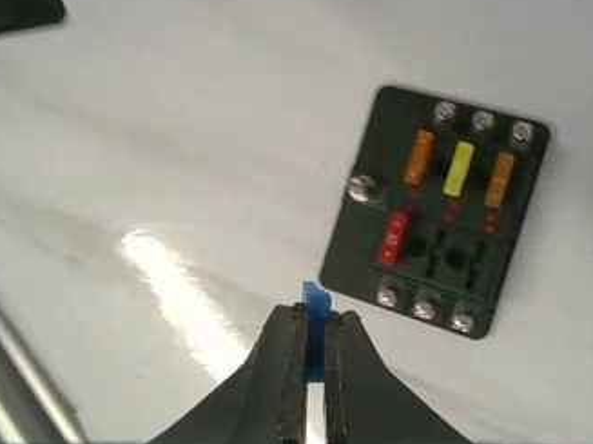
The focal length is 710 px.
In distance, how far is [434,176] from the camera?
259mm

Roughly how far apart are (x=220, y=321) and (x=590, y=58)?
0.182 meters

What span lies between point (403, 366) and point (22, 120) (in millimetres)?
221

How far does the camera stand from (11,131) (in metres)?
0.360

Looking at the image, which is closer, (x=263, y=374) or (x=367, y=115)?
(x=263, y=374)

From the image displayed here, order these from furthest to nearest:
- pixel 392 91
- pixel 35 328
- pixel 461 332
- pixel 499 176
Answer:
pixel 35 328 → pixel 392 91 → pixel 461 332 → pixel 499 176

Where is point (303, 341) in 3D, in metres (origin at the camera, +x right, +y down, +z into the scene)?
(0.001, 0.020, 0.119)

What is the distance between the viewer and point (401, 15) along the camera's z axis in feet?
0.950

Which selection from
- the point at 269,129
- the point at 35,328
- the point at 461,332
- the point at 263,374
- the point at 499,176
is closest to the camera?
the point at 263,374

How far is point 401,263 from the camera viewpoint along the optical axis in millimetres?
260

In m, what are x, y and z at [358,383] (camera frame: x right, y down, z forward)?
(0.009, 0.022, 0.098)

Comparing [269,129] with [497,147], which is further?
[269,129]

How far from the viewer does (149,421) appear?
0.317m

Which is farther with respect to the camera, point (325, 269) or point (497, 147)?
point (325, 269)

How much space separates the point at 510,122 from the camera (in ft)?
0.869

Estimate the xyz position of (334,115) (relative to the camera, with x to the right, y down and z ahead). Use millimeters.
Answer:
(16, -44, 297)

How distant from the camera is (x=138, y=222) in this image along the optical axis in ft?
1.075

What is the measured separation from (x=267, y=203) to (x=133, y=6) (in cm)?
11.8

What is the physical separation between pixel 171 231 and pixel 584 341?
179mm

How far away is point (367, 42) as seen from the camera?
0.294 m

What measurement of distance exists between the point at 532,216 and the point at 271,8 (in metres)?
0.143

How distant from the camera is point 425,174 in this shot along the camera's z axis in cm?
25.9

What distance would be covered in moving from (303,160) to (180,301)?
0.083 metres
